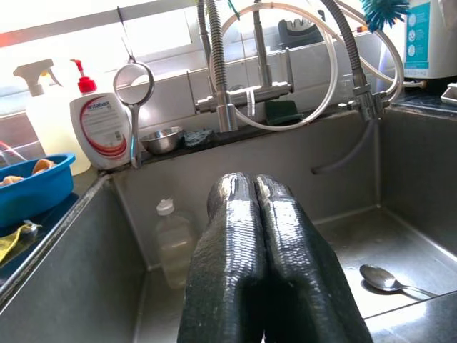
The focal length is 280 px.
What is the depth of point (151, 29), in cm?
59.6
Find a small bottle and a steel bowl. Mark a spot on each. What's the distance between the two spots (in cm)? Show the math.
Small bottle: pixel (176, 242), depth ≈ 49.9 cm
Steel bowl: pixel (164, 141), depth ≈ 51.6 cm
Offset in the image plane ≈ 18.2 cm
Depth offset = 51.6 - 49.9 = 1.7 cm
Distance = √(offset in the image plane² + depth offset²) = √(18.2² + 1.7²) = 18.3 cm
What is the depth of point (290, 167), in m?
0.572
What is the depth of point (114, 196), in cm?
51.2
